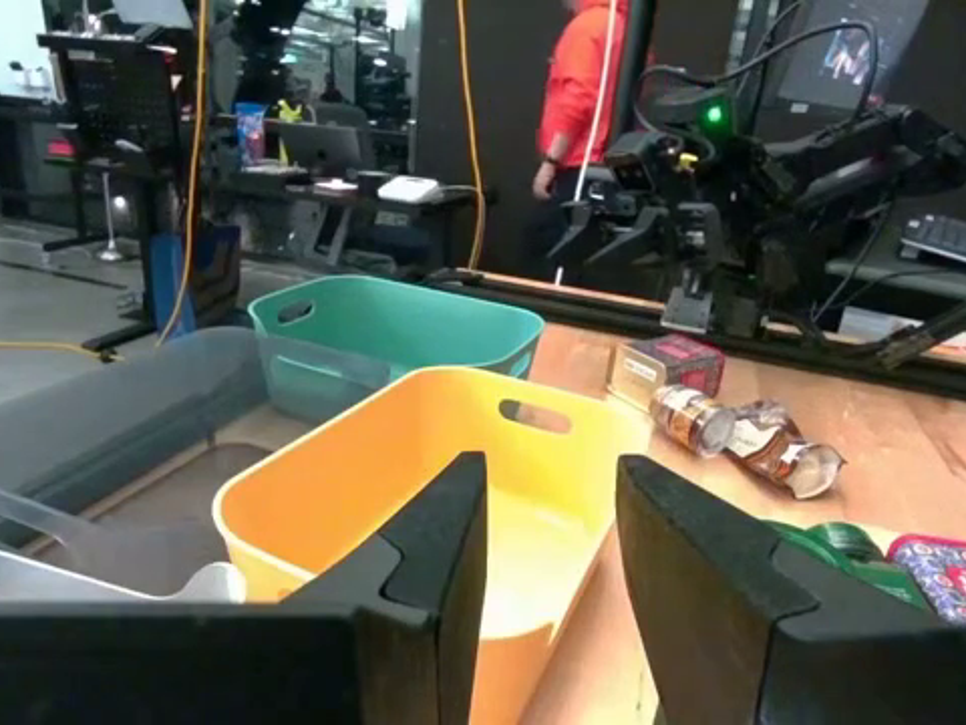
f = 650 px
Suppose a robot must pull the brown packet at (799, 464), not push it, so it ends up further off-centre in the image. Which side of the brown packet at (799, 464) should the gripper hold, left or right?
right
To set a cup down as far from the brown packet at (799, 464) as possible, which side of the image should it go on, left or right?
left
